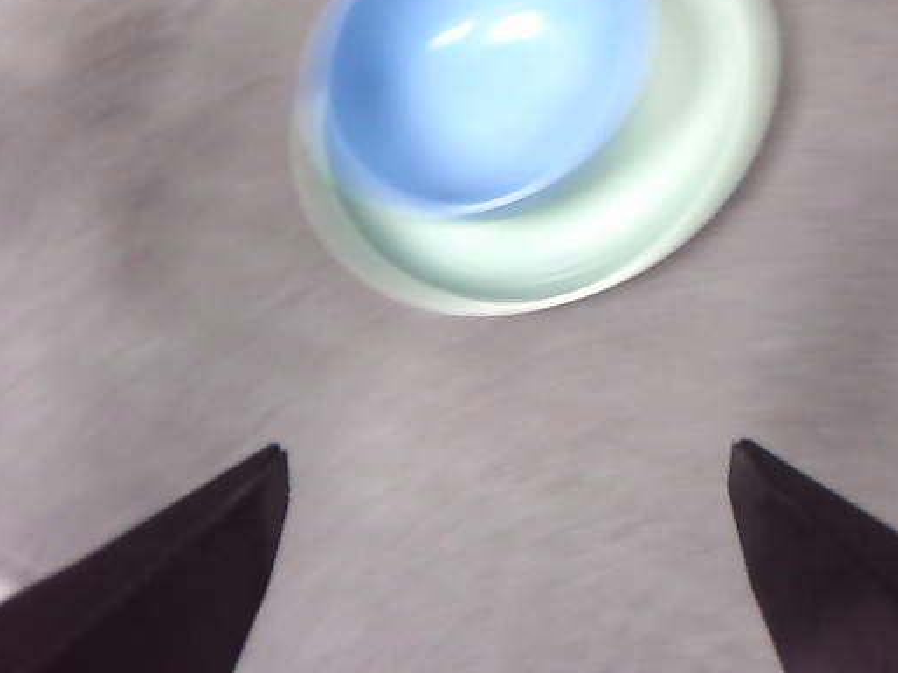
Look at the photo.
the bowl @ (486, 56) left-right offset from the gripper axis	1.1 centimetres left
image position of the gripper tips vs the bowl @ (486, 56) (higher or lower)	lower
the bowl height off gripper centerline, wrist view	3.4 centimetres up
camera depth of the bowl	38.3 centimetres
